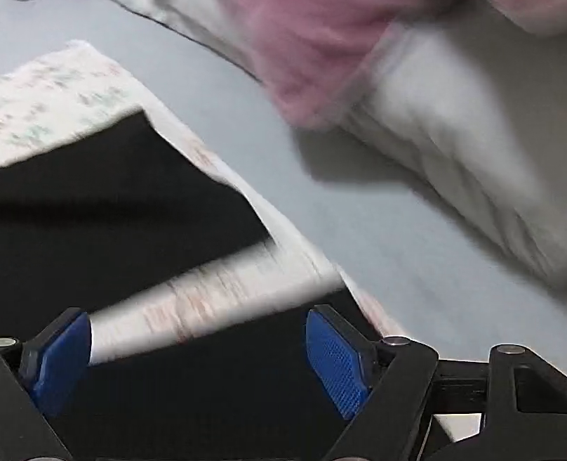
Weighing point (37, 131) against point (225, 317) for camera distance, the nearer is point (225, 317).
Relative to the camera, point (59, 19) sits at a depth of 26 in.
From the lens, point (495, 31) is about 11 in away.
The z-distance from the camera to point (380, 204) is 13 in.
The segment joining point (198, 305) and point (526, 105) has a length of 8 in.
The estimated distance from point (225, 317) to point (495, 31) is 9 in.
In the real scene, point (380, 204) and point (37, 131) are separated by 12 in, point to point.
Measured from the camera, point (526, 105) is 10 in away.
